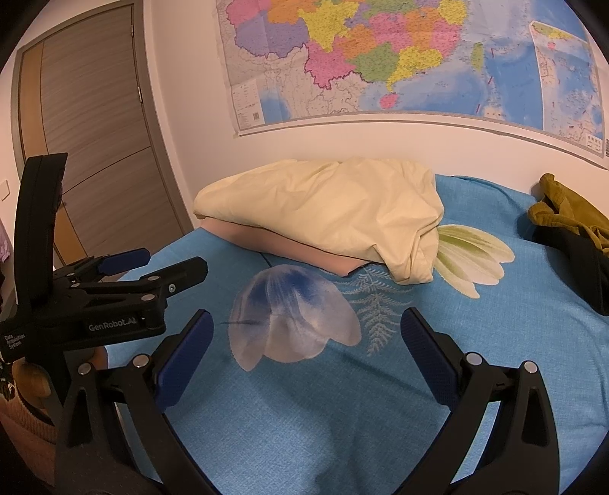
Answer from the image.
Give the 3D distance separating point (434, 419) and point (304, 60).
The distance is about 55.8 centimetres.
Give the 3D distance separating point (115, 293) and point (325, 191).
The distance is about 22.2 centimetres.
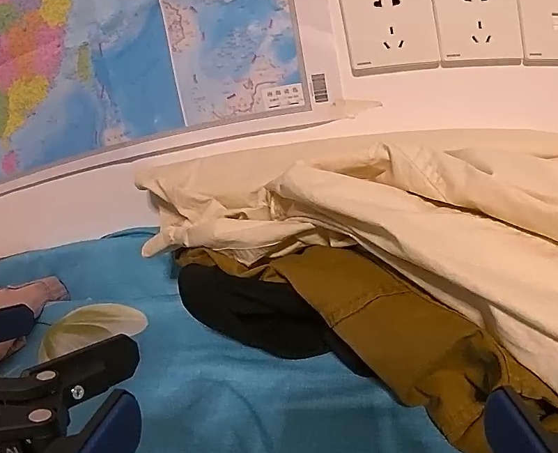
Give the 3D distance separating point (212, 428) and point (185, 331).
The distance is about 10.7 centimetres.
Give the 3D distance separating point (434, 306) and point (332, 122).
The distance is about 20.6 centimetres.
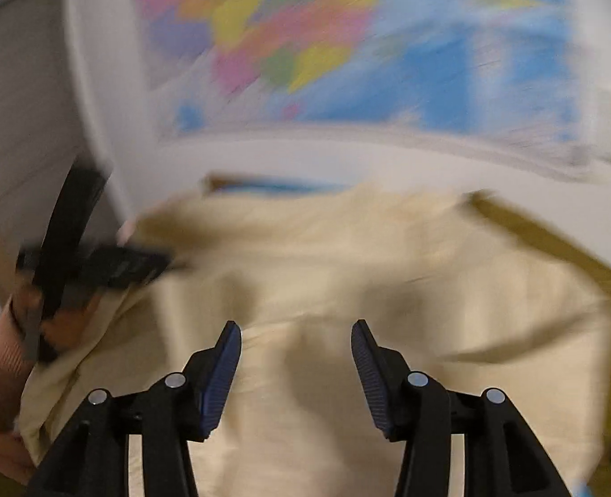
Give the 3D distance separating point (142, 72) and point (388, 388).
The distance is about 89.0 centimetres.
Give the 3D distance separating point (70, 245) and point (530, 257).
The distance is about 42.5 centimetres.
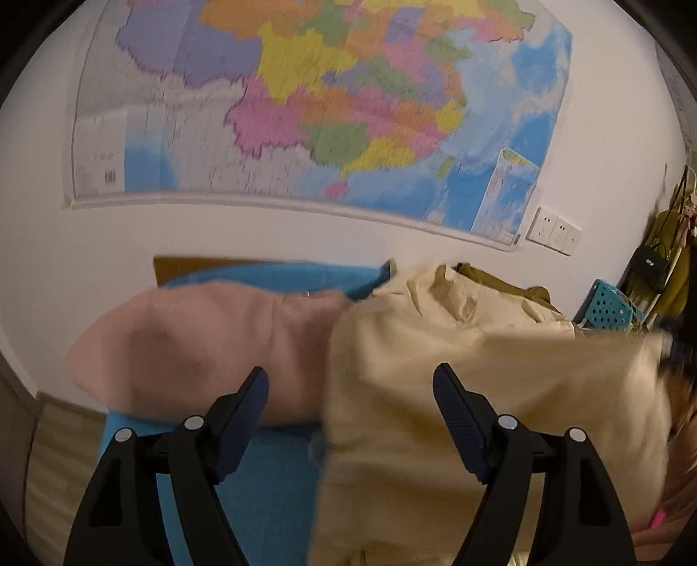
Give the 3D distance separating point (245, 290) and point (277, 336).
The distance is about 10.6 centimetres.
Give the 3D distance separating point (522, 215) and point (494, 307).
The distance is about 21.9 centimetres.
